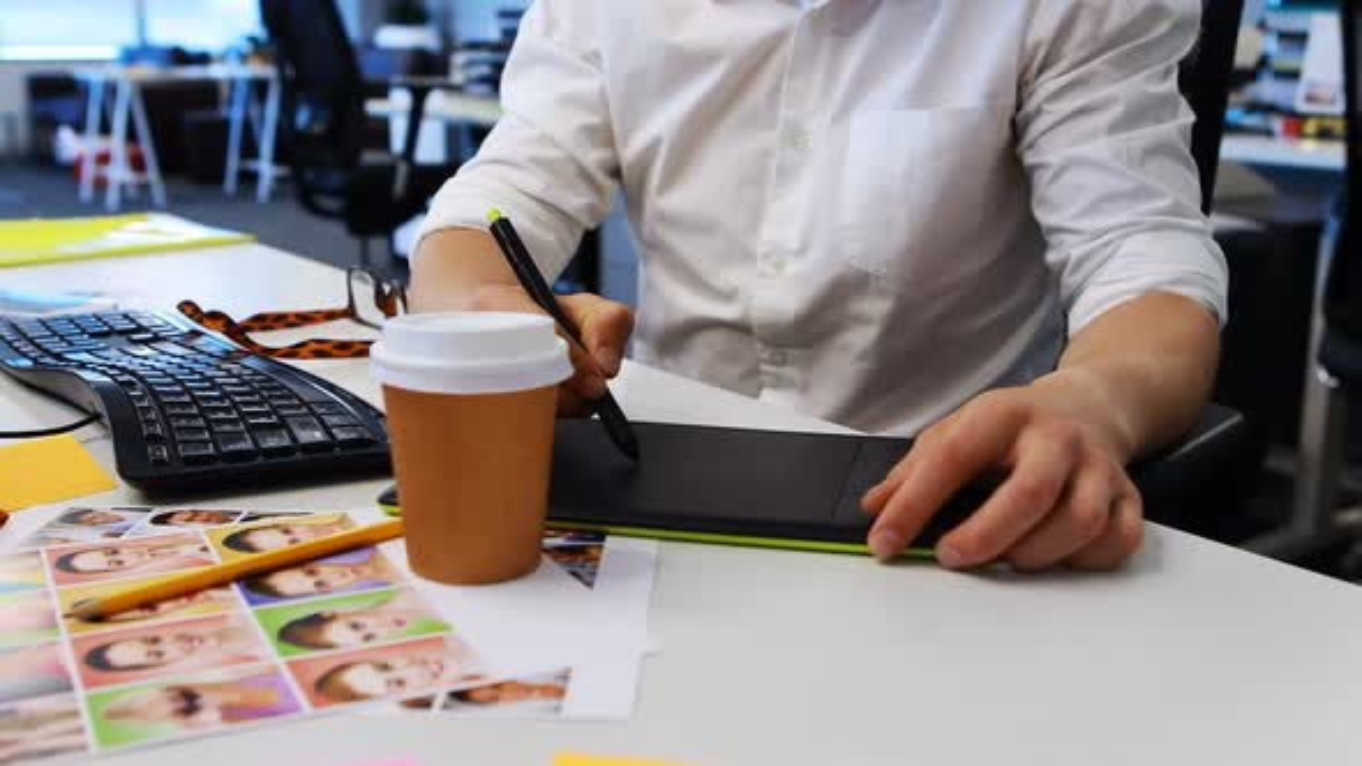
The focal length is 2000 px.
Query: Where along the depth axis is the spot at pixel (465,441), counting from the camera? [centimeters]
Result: about 73.5 cm
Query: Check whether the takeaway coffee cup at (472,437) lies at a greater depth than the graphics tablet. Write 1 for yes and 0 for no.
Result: 0
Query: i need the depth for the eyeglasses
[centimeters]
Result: about 128.2 cm
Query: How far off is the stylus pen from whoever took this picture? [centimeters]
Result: about 92.5 cm
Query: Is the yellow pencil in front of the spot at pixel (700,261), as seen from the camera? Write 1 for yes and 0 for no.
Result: 1
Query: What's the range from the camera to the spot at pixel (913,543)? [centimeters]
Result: about 79.4 cm
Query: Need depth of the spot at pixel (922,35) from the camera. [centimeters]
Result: about 114.0 cm
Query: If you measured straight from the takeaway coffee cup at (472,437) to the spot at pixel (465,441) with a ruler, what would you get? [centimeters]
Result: about 0.3 cm
